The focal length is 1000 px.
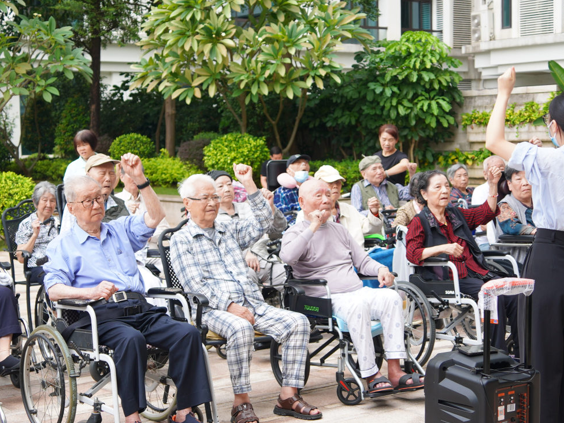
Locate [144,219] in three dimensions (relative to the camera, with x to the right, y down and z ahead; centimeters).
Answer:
(-80, 5, 580)

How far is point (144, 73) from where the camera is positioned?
54.5ft

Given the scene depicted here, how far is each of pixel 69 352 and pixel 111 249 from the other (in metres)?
0.79

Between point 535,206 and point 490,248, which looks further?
point 490,248

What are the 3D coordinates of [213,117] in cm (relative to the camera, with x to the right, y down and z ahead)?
(-151, -207, 2211)

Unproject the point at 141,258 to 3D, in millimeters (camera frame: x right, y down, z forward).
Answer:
(-928, 312, 6602)

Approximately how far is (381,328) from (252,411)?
3.25 feet

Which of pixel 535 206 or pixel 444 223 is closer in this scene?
pixel 535 206

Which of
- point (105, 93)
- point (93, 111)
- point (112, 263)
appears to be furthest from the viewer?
point (105, 93)

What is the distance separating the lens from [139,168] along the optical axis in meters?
5.98

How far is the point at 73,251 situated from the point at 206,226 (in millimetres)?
787

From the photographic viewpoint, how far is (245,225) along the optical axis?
6.10m

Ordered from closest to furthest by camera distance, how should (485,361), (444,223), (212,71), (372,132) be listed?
(485,361) → (444,223) → (212,71) → (372,132)

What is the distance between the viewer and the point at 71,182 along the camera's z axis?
5455 millimetres

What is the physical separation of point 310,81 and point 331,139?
474cm

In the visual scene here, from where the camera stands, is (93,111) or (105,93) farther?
(105,93)

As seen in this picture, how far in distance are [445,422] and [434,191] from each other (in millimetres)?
2888

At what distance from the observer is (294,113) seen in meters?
20.2

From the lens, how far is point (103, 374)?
506 centimetres

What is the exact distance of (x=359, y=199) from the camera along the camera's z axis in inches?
343

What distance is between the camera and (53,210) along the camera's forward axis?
699 cm

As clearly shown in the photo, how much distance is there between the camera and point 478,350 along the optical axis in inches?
164

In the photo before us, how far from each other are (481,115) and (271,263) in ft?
44.4
